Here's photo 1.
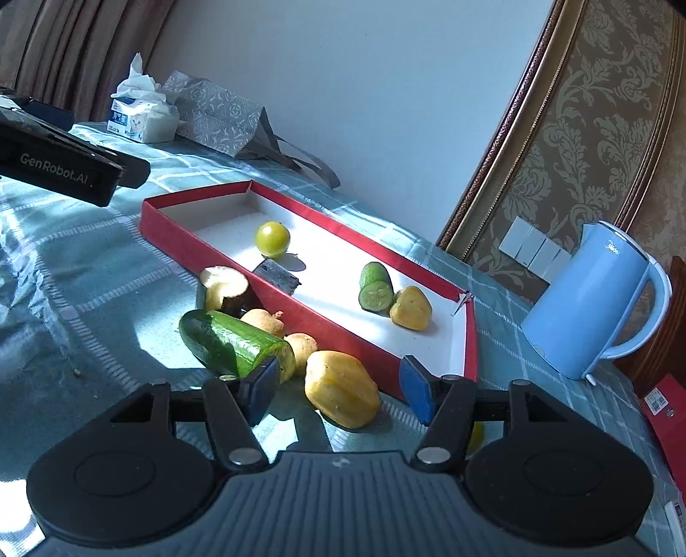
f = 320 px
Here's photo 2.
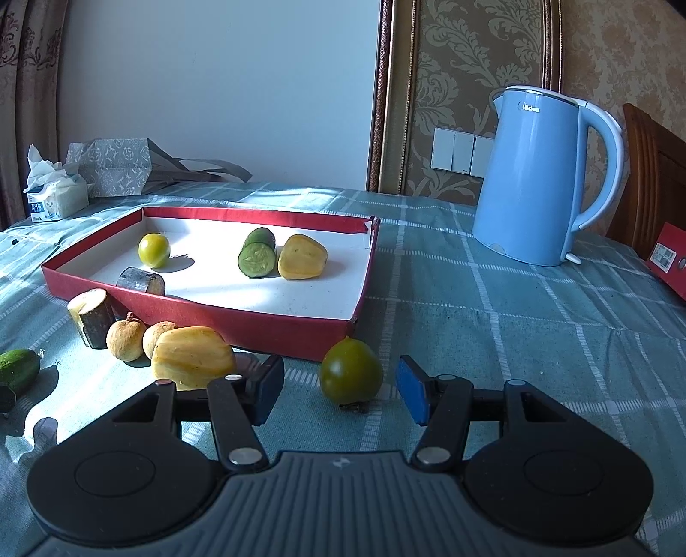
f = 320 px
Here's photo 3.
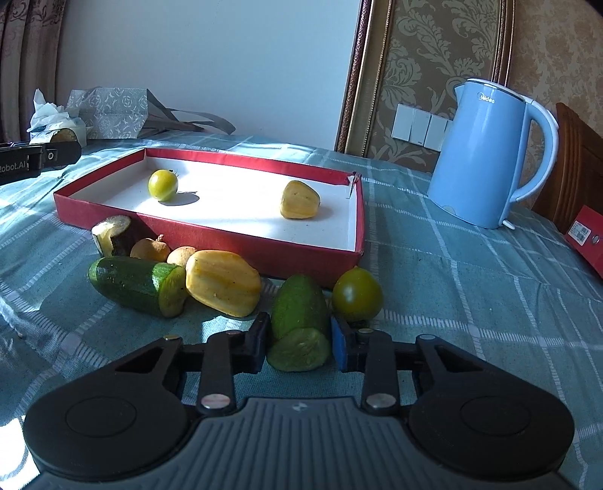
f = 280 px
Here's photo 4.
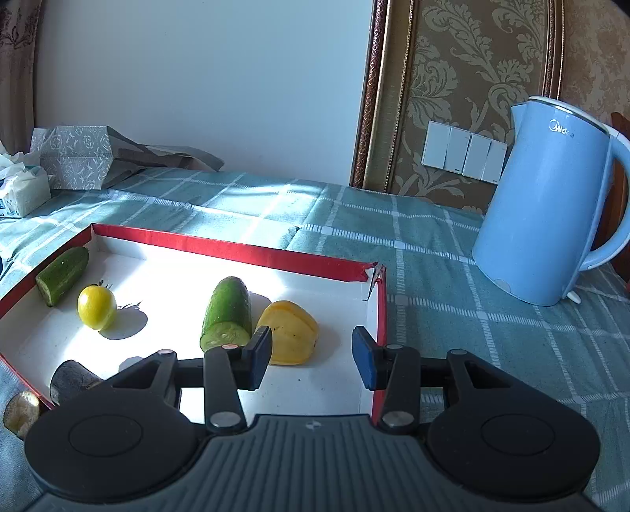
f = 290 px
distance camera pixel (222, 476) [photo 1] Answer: 0.051 m.
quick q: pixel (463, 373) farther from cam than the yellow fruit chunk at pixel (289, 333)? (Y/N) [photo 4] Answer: N.
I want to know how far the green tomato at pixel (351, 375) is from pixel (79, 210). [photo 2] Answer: 0.669 m.
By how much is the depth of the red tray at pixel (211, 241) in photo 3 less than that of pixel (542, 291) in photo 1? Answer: 0.466 m.
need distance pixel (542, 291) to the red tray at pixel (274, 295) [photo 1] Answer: 0.693 m.
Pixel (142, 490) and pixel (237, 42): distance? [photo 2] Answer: 0.908 m.
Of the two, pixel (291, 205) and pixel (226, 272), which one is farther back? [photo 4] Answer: Pixel (291, 205).
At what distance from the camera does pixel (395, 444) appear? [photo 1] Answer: 0.188 m.
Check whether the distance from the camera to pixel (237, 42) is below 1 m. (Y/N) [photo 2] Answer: Y.
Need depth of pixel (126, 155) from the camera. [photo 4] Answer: 0.449 m.
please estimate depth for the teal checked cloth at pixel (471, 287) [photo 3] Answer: 0.241 m.
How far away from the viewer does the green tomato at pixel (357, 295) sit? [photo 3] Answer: 0.172 m.
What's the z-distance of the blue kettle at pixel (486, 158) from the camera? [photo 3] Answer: 0.345 m.
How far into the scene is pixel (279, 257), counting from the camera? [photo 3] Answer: 0.197 m.
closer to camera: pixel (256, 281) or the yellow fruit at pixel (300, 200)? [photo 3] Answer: Pixel (256, 281).
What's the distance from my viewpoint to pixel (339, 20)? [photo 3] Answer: 0.542 m.
